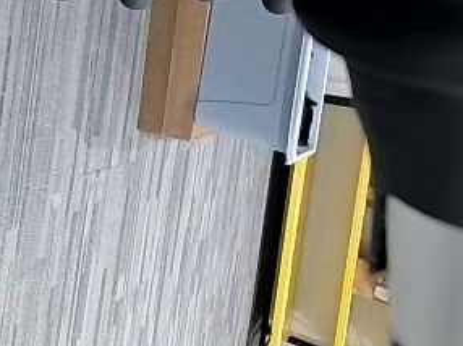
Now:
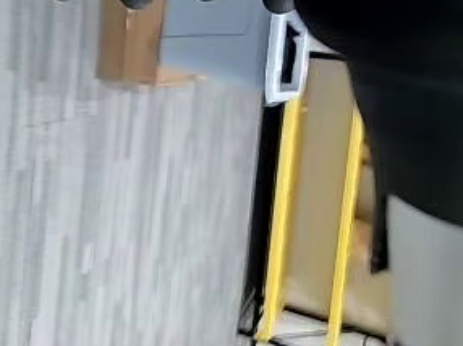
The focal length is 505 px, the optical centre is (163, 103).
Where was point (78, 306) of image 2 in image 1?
[112, 330]
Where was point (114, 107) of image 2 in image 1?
[149, 153]
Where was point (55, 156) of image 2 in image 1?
[102, 198]
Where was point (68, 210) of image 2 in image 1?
[109, 245]
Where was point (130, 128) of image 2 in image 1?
[161, 171]
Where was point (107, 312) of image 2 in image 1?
[134, 336]
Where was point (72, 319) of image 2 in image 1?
[106, 341]
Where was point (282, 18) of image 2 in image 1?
[302, 92]
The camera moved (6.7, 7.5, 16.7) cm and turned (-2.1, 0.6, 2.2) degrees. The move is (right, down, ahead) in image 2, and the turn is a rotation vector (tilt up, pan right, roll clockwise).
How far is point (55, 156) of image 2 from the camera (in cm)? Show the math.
Same point in image 1: (102, 198)
Lens distortion: small
Without the rotation = (102, 198) rotated by (2.1, -0.6, -2.2) degrees = (100, 181)
Disparity in x = 100 − 55 = 45 px
Pixels from centre = 100 − 163 = -63 px
Depth = (focal length × move right − pixels from centre × move ahead) / disparity = (505 × 6.7 − (-63) × 16.7) / 45 = (3383.5 − (-1052.1)) / 45 = 4435.6 / 45 = 98.6 cm
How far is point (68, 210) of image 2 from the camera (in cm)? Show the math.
Same point in image 1: (109, 245)
Lens distortion: small
Without the rotation = (109, 245) rotated by (2.1, -0.6, -2.2) degrees = (109, 227)
Disparity in x = 109 − 68 = 41 px
Pixels from centre = 109 − 163 = -54 px
Depth = (focal length × move right − pixels from centre × move ahead) / disparity = (505 × 6.7 − (-54) × 16.7) / 41 = (3383.5 − (-901.8)) / 41 = 4285.3 / 41 = 104.5 cm
